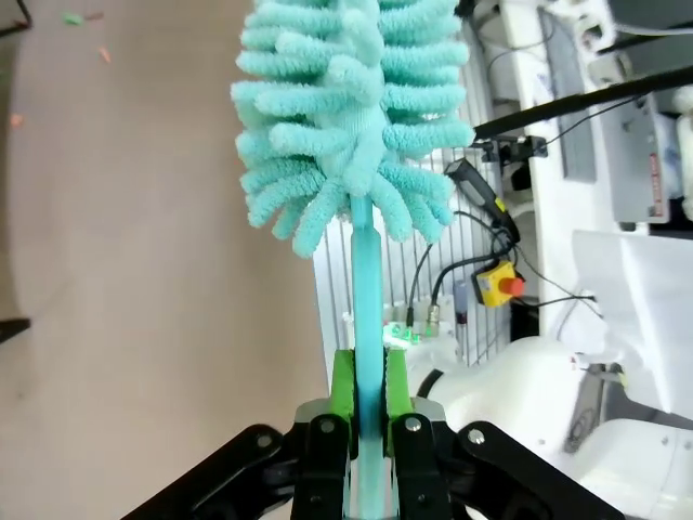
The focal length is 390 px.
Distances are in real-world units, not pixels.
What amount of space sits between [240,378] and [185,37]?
0.46 metres

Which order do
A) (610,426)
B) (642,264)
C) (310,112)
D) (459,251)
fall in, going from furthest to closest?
(459,251), (642,264), (610,426), (310,112)

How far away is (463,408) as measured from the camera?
1.501ft

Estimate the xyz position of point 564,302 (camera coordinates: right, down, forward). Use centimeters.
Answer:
(48.2, 8.1, 78.0)

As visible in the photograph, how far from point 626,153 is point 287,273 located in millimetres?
865

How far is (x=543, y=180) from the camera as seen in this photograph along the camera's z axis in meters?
0.76

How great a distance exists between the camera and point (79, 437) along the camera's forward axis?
395 millimetres

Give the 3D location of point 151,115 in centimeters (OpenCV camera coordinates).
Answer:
(-24.4, -18.7, 42.2)

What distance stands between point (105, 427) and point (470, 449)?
497 millimetres

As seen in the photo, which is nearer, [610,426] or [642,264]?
[610,426]

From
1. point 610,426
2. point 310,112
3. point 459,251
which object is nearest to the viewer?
point 310,112

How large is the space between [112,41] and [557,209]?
0.88m

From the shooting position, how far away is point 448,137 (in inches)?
4.11

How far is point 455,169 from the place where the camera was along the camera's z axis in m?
0.76

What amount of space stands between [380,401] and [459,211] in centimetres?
71.8

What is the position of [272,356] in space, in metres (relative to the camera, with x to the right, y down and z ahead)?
(-0.099, 0.120, 0.504)

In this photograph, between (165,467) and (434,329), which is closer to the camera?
(165,467)

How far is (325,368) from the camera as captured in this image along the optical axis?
0.54 meters

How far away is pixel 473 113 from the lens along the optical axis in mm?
803

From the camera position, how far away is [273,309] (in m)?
0.50

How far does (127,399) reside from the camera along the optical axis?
1.392 ft

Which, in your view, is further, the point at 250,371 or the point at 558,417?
the point at 250,371

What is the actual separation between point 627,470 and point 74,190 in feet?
2.28
